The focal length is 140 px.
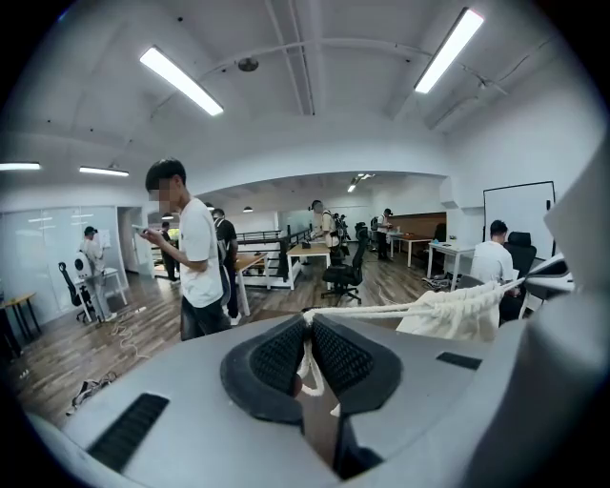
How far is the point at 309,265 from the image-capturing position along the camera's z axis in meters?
3.713

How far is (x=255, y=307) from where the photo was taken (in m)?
2.155

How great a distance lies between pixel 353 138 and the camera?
7.341 feet

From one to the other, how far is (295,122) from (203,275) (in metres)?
3.001

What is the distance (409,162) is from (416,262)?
2.826m

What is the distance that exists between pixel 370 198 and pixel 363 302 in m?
4.790

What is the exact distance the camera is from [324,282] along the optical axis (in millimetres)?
2949

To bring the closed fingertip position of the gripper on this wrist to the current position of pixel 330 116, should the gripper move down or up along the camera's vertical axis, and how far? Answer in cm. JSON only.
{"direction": "up", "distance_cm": 247.5}

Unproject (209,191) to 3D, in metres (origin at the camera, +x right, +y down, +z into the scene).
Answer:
(-2.133, -1.158, 2.724)

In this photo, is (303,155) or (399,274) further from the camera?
(399,274)

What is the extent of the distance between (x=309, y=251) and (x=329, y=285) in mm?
749

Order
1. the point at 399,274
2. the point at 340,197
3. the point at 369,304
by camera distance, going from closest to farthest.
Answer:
the point at 369,304, the point at 399,274, the point at 340,197

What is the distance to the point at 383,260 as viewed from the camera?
13.577 ft

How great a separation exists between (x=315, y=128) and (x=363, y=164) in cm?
113.1

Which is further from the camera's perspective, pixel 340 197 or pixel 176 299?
pixel 340 197

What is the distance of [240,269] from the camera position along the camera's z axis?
1795 mm

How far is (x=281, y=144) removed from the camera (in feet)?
7.902

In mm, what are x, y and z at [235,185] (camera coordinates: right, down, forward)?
(-1422, -1181, 2636)

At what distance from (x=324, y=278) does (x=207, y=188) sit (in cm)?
308.8

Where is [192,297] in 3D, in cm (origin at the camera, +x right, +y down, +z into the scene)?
(-72.0, 34.4, 73.9)

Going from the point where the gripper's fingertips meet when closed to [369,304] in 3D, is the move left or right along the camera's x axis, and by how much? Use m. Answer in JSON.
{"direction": "right", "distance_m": 0.966}

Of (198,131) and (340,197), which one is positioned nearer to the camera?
(198,131)

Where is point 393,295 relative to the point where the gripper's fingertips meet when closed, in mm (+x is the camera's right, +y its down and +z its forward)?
(1469, 839, 2045)

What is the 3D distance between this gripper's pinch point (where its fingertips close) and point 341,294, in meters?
2.291

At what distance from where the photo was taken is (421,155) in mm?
2089

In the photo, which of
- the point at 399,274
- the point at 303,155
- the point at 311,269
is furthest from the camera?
the point at 311,269

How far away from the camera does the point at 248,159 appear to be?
2.526 metres
